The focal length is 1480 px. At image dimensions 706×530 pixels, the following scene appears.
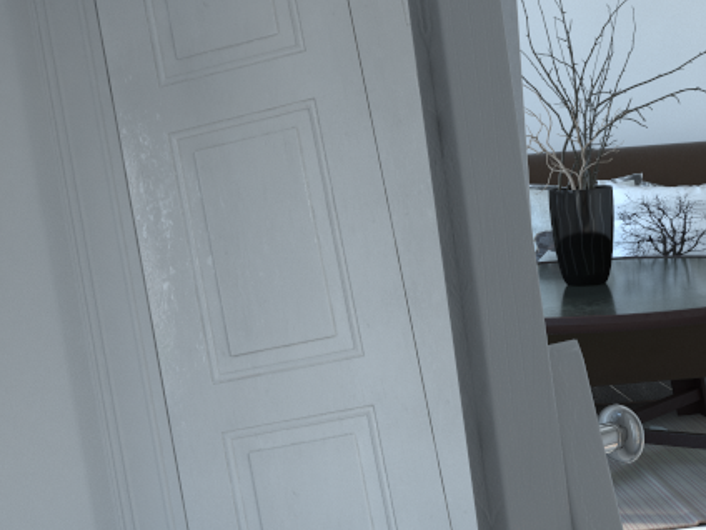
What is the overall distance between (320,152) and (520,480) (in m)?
0.17

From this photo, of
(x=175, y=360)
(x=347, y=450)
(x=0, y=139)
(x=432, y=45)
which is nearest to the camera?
(x=0, y=139)

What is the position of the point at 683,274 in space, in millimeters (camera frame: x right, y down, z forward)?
(941, 25, 4201)

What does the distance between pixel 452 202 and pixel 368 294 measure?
64 millimetres

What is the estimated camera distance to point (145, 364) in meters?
0.56

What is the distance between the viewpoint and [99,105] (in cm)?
56

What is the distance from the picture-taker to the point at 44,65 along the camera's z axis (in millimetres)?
544

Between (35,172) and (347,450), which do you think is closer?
(35,172)

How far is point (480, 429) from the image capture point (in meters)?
0.67

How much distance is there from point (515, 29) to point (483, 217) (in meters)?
0.64

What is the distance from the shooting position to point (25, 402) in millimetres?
533

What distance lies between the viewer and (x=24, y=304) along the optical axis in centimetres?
53

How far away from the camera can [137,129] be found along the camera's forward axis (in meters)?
0.57

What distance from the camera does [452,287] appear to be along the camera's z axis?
2.17 ft

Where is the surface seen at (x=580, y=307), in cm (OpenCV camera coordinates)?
(57, 10, 368)

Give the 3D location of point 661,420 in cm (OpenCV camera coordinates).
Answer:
(96, 48, 461)

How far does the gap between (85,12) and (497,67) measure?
20 centimetres

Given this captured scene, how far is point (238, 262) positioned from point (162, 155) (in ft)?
0.18

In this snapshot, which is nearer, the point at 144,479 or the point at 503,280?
the point at 144,479

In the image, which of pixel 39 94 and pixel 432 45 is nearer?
pixel 39 94

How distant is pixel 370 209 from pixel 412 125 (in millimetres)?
45

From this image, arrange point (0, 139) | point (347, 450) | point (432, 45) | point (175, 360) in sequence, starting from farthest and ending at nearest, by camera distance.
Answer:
point (432, 45)
point (347, 450)
point (175, 360)
point (0, 139)

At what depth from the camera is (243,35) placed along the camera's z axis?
0.60m
